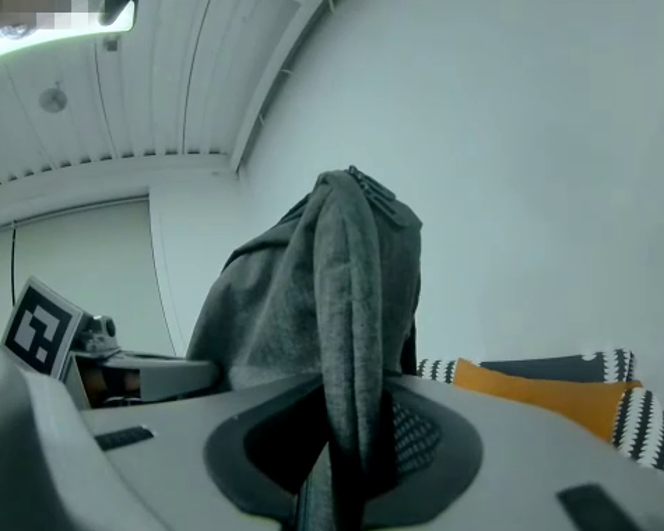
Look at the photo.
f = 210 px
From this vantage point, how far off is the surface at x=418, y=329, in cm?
85.2cm

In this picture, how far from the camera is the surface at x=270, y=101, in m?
1.540m

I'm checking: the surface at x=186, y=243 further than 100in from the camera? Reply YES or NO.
NO

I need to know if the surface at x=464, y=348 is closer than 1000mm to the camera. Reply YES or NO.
YES

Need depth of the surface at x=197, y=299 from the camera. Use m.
1.782m

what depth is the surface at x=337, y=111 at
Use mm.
988mm

